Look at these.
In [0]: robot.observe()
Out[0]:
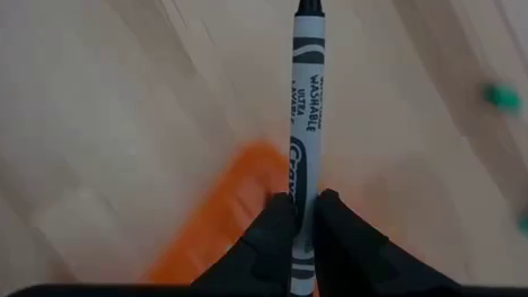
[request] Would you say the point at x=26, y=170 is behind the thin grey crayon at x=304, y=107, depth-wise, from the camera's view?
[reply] yes
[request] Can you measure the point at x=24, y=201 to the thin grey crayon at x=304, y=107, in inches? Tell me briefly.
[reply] Somewhere around 8 inches.
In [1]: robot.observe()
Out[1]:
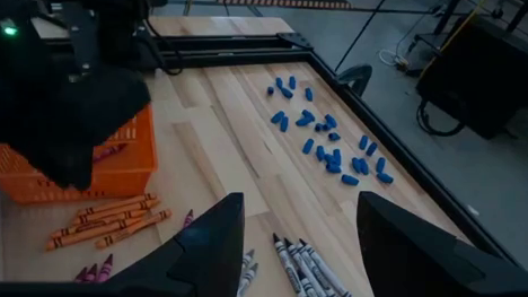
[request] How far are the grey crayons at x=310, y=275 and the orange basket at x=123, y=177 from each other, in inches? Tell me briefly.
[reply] 9 inches
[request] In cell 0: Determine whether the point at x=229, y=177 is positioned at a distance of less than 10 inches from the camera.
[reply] yes
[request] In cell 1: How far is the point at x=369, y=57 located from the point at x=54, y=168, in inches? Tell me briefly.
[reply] Estimated: 108 inches.
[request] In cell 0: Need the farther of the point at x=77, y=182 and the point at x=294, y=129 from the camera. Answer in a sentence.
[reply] My answer is the point at x=77, y=182.
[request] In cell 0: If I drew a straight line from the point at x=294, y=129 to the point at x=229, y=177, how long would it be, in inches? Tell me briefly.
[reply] Just about 5 inches.
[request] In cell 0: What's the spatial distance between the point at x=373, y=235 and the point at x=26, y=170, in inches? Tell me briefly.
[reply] Estimated: 8 inches.
